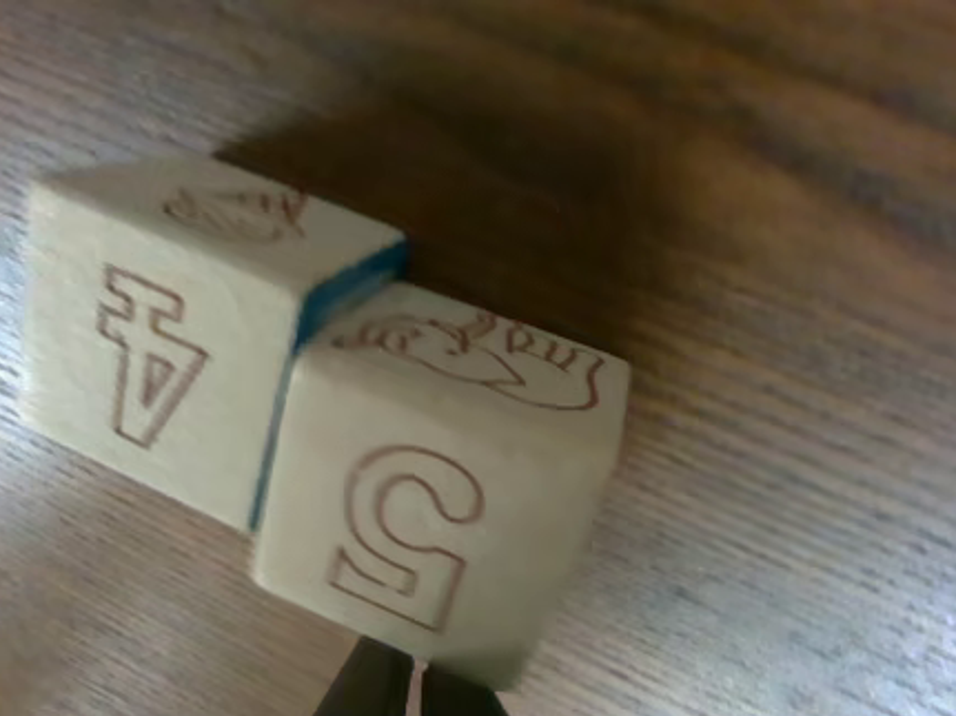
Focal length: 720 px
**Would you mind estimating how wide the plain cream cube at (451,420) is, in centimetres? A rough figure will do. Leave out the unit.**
3

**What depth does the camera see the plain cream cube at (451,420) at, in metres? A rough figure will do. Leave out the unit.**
0.06

